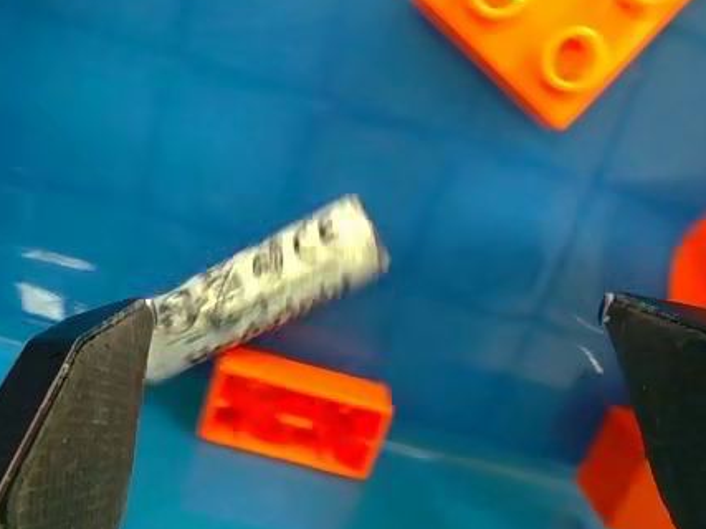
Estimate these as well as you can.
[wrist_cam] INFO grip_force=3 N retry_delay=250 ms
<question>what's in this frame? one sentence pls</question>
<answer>A pale cylindrical object with dark printing lies on a shiny blue surface among orange toy bricks, with dark gripper fingers at the edges.</answer>
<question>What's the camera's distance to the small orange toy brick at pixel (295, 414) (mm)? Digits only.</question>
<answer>123</answer>
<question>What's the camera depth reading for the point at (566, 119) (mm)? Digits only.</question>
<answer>111</answer>
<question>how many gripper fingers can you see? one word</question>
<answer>Two</answer>
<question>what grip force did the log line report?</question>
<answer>3 N</answer>
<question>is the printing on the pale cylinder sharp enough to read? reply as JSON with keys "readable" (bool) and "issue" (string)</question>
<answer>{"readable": false, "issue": "blur"}</answer>
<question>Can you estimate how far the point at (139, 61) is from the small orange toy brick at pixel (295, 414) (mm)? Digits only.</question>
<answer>69</answer>
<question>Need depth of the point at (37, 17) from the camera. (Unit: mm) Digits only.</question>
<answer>103</answer>
